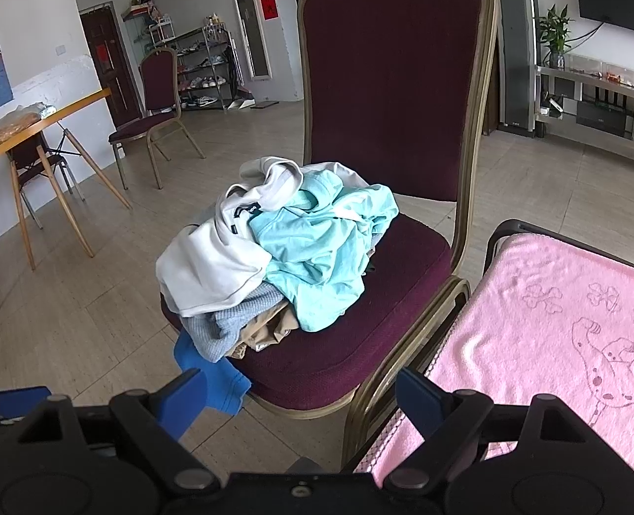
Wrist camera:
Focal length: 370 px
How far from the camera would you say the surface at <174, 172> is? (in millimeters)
Looks like 2436 millimeters.

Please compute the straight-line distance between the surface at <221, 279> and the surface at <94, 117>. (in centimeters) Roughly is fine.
The distance is about 349 centimeters.

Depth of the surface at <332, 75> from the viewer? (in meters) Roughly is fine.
I'd estimate 0.65 meters.

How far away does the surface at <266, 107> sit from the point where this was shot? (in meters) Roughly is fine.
Depth: 3.58 meters.

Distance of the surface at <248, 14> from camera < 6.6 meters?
Yes.

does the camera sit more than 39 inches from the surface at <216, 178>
Yes.

